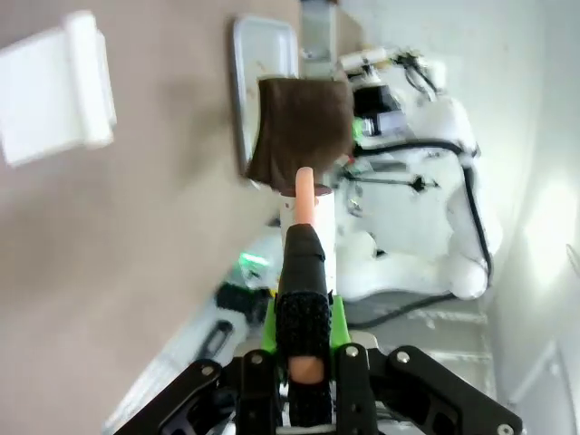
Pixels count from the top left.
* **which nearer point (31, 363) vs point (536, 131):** Point (31, 363).
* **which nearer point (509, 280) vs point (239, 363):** Point (239, 363).
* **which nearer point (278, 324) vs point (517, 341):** Point (278, 324).
